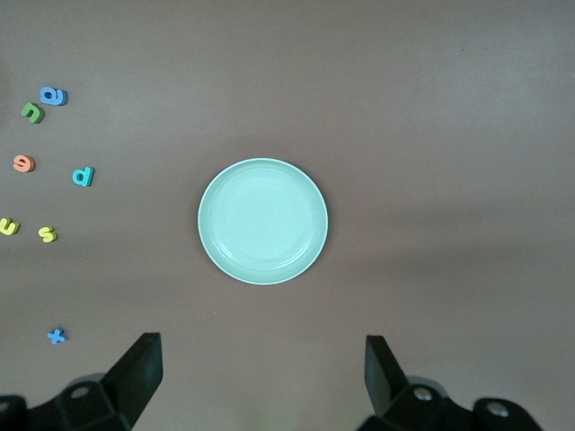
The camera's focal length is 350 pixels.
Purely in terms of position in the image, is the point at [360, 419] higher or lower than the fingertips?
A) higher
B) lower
B
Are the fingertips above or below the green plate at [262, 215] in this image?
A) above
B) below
B
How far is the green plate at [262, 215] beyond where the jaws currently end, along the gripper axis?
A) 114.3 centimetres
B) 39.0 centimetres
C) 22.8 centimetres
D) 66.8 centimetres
B
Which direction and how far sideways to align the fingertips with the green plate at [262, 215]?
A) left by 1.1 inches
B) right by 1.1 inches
A
